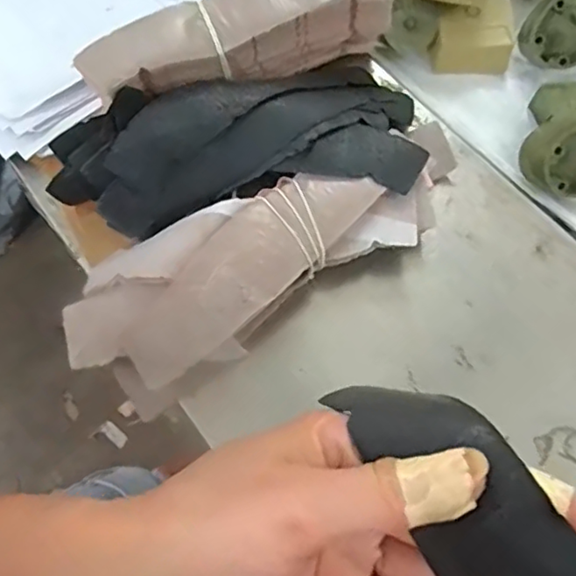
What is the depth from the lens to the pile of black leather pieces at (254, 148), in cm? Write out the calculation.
Edges: (48, 185), (413, 121)
True size across the line of sight: about 21.6 cm
Size in the image = sqrt((413 - 48)^2 + (185 - 121)^2) = 371 px
Focal length: about 610 px
Distance from the camera = focal length * true size / size in the image = 610 * 21.6 / 371 = 35.5 cm
